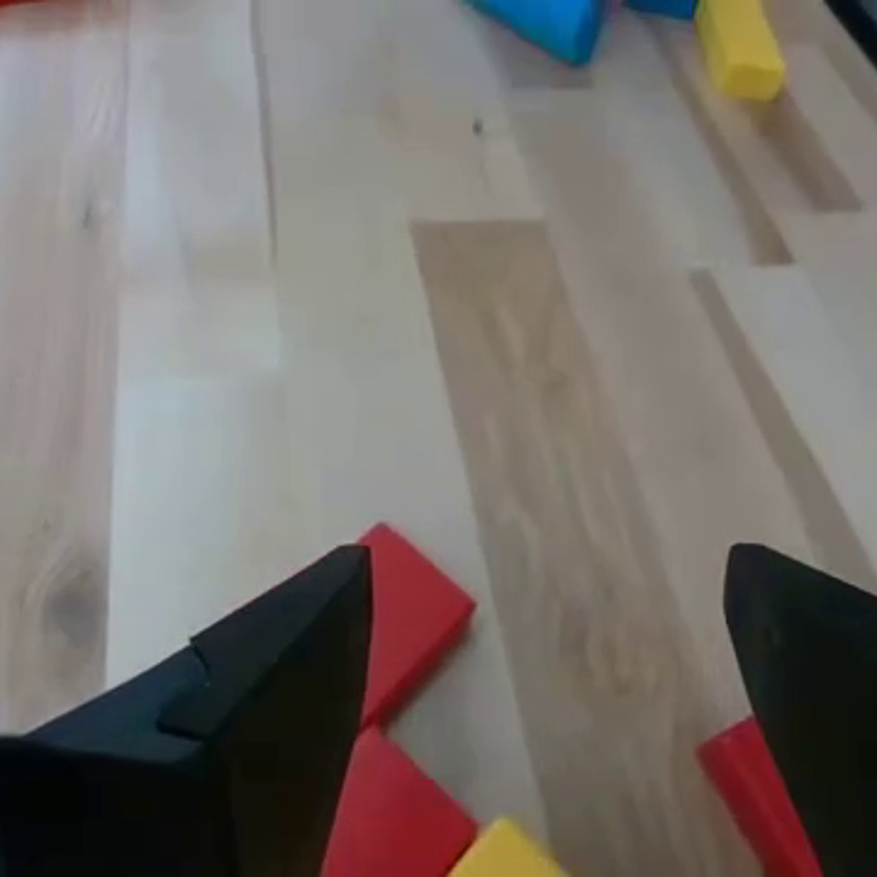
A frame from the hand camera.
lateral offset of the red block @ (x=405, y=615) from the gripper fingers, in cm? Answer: Roughly 2.6 cm to the left.
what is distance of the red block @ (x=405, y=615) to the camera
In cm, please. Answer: The camera is 17.0 cm from the red block @ (x=405, y=615).
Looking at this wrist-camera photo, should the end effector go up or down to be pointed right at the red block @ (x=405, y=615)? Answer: The answer is down.
